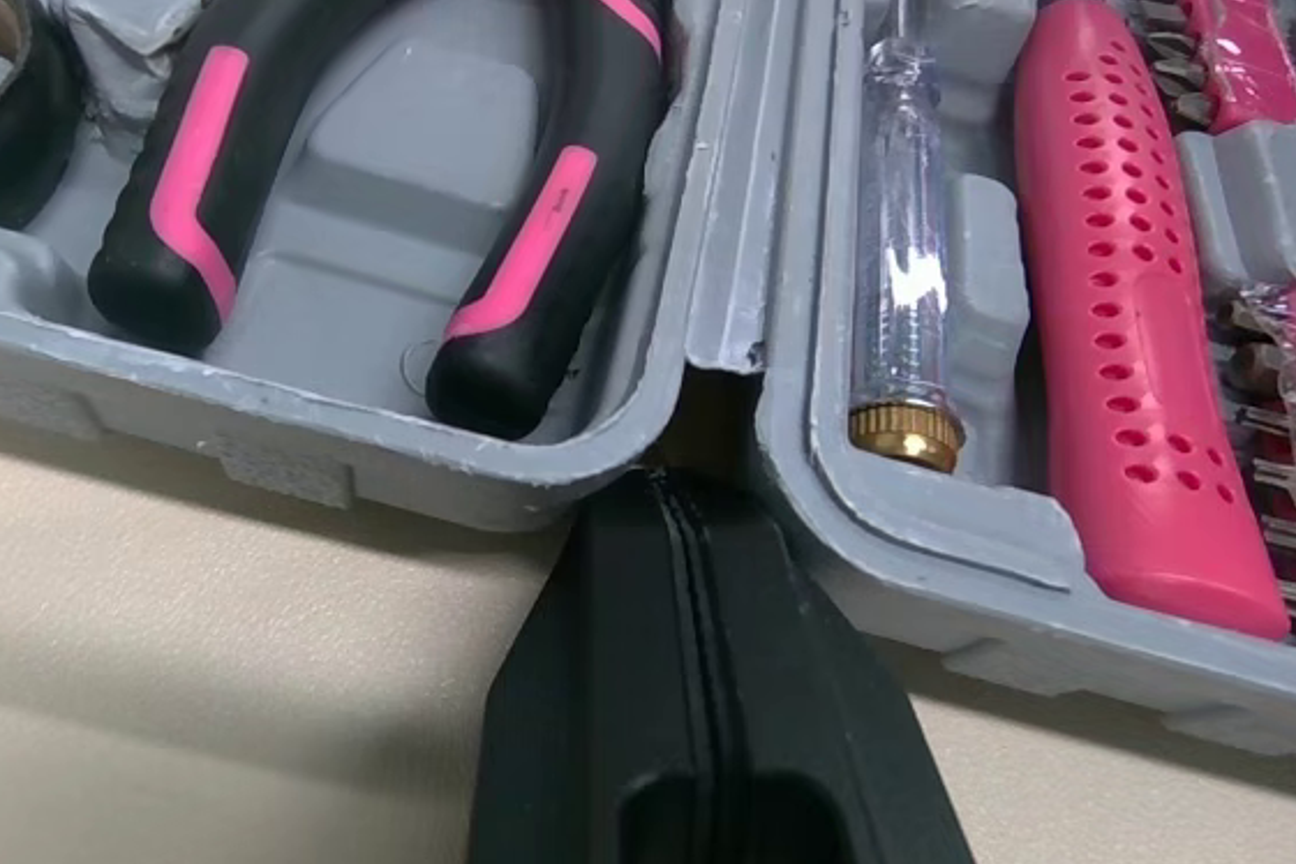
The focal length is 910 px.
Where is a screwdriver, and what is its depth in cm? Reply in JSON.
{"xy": [1149, 486], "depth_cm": 8.8}
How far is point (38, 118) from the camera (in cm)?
9.6
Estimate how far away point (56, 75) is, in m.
0.10
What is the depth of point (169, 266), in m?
0.08
